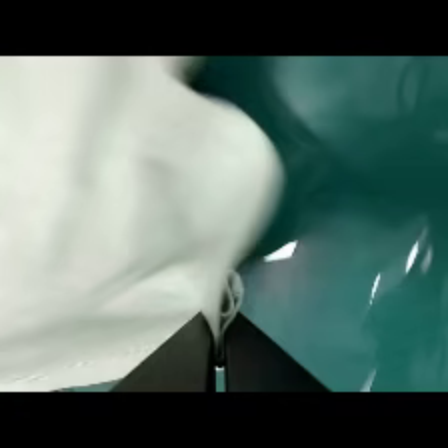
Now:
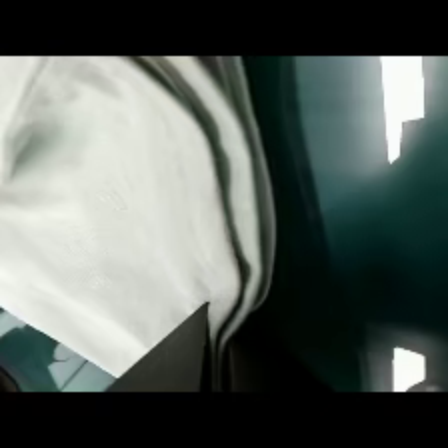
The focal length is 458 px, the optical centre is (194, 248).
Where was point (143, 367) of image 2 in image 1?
on the gripper
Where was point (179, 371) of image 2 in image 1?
on the gripper
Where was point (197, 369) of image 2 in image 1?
on the gripper
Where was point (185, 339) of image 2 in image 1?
on the gripper
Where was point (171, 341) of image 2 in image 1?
on the gripper
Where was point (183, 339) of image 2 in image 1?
on the gripper
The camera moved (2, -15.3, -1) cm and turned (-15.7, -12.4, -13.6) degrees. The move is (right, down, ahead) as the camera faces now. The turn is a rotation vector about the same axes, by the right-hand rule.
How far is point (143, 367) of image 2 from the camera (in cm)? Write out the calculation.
Match in image 1: it moves with the camera, so can't triangulate
Depth ≈ 11.4 cm
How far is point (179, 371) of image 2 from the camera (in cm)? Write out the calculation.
Match in image 1: it moves with the camera, so can't triangulate
Depth ≈ 11.2 cm
